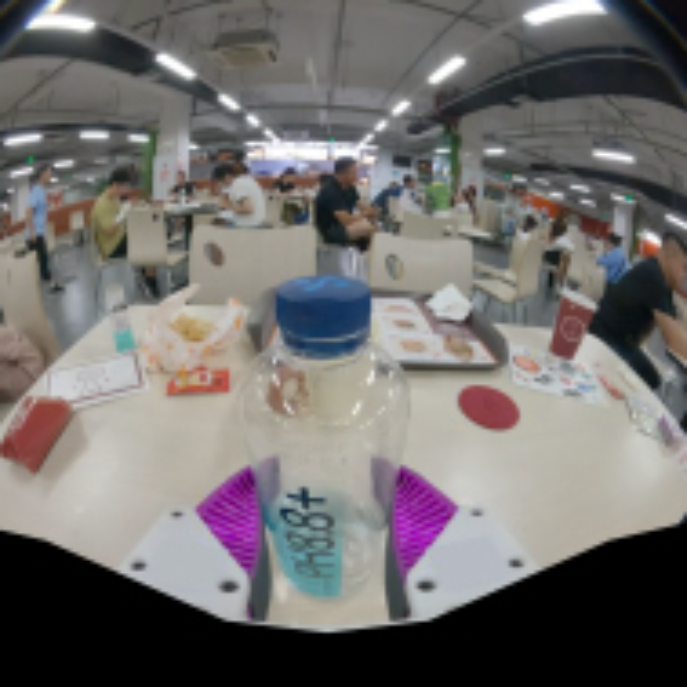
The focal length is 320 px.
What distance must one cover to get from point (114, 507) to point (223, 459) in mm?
122

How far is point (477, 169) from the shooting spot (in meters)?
5.80

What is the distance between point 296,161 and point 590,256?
6.70m

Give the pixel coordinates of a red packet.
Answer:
(38,430)

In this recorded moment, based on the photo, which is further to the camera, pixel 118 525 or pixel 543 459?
pixel 543 459

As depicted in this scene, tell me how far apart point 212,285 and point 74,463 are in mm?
634

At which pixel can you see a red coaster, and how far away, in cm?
(488, 405), 38.6 cm

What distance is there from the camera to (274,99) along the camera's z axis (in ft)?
17.17

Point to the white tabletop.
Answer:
[139, 485]

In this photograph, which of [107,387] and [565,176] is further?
[565,176]

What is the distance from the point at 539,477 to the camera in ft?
0.89

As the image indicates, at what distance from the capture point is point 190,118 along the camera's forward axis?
488.3cm

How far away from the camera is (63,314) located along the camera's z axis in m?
2.13

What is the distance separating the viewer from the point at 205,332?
42.7 cm

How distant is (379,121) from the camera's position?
6.30 meters

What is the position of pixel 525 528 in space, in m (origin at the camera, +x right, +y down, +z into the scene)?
(0.171, 0.171, 0.218)

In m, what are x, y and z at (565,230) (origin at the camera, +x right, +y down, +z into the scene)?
(3.395, -1.698, 3.693)

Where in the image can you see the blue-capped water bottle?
(325, 448)

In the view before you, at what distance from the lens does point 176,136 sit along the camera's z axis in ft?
16.07

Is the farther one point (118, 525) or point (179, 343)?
point (179, 343)

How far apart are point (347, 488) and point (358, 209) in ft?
9.29
